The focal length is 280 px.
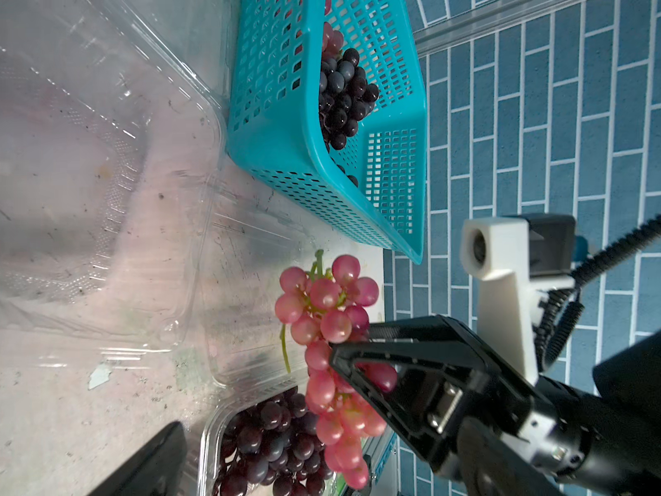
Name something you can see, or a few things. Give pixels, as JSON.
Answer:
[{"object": "clear container", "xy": [208, 429]}]

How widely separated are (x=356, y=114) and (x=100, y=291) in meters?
0.287

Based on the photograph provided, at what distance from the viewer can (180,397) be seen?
187 mm

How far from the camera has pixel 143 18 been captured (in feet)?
0.579

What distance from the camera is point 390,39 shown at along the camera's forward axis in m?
0.368

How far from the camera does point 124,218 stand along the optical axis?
0.161 meters

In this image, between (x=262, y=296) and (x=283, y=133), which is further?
(x=262, y=296)

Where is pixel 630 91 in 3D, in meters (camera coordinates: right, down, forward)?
(0.482, -0.234, 0.478)

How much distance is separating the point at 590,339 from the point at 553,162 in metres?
0.310

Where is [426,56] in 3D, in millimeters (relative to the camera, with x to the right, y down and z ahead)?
(202, -375, 615)

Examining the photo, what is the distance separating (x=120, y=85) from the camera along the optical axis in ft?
0.535

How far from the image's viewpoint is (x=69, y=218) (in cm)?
13.9

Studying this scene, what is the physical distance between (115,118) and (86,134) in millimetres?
20

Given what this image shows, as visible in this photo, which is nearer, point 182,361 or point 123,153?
point 123,153

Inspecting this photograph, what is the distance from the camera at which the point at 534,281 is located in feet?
0.461

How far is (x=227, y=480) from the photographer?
7.57 inches

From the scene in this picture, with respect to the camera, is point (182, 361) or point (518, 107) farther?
point (518, 107)

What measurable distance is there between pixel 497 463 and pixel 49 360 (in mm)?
190
